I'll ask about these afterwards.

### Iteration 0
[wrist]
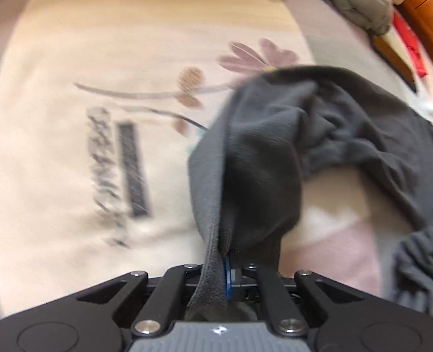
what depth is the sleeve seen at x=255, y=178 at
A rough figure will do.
5 inches or so.

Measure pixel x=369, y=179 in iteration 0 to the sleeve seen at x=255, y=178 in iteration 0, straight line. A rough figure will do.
Around 7 inches, point to point.

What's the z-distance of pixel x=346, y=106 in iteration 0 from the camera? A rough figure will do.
9 inches from the camera.


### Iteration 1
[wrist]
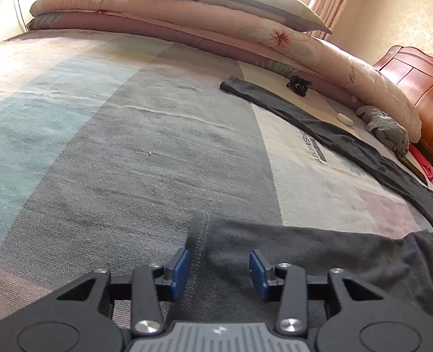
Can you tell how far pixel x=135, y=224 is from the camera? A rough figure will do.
7 inches, roughly.

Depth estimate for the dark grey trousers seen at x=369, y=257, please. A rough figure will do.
It's roughly 9 inches from the lens.

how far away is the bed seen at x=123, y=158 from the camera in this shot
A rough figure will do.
I'd say 9 inches.

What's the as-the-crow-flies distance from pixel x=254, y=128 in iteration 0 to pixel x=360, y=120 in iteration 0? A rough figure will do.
They're about 7 inches apart.

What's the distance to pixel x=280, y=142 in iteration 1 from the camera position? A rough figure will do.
The depth is 15 inches.

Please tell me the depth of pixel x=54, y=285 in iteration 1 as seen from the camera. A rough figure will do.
Its depth is about 5 inches.

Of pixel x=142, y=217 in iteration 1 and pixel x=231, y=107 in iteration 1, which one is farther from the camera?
Farther: pixel x=231, y=107 in iteration 1

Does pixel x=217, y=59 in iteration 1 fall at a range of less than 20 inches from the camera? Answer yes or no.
no

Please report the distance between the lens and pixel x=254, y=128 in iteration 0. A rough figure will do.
It's roughly 5 inches from the lens.

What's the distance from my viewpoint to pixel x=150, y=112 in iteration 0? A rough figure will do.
7 inches.

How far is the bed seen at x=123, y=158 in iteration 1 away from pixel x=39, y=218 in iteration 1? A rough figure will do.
4 inches

